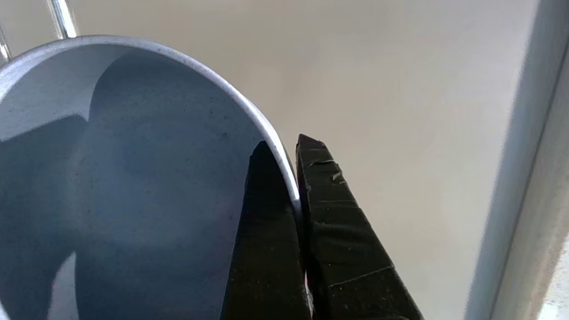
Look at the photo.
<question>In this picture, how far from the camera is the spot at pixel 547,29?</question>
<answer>Approximately 201 millimeters.</answer>
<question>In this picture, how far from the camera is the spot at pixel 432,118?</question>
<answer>Approximately 233 millimeters.</answer>
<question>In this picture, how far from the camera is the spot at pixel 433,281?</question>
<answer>Approximately 294 millimeters.</answer>
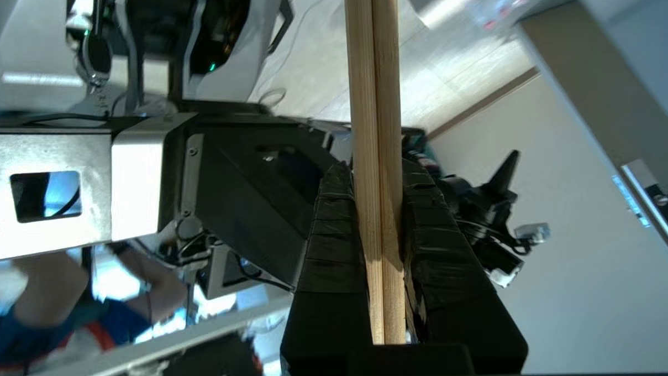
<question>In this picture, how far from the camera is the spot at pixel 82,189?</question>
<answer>Approximately 387 millimeters.</answer>
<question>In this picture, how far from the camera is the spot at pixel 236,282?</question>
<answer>Approximately 585 millimeters.</answer>
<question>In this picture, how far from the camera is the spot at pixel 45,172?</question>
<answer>Approximately 359 millimeters.</answer>
